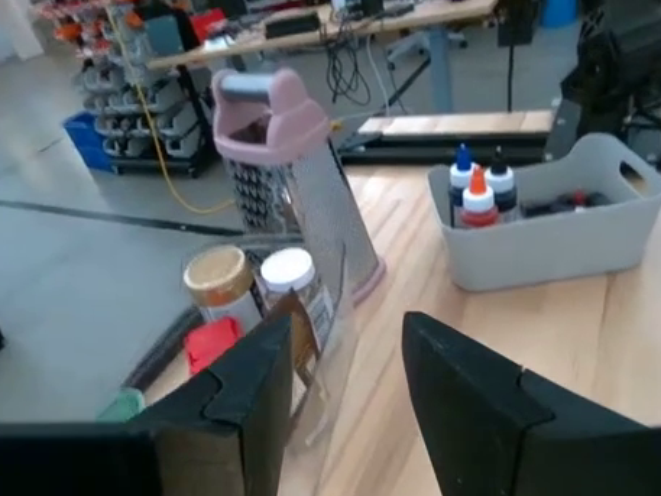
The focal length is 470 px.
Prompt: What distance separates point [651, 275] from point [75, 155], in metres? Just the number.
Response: 4.58

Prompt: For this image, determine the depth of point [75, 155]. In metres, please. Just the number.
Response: 4.12

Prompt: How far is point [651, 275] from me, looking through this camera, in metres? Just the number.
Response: 0.45

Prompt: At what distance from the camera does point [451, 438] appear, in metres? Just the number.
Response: 0.08

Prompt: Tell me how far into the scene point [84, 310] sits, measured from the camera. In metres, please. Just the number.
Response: 2.14

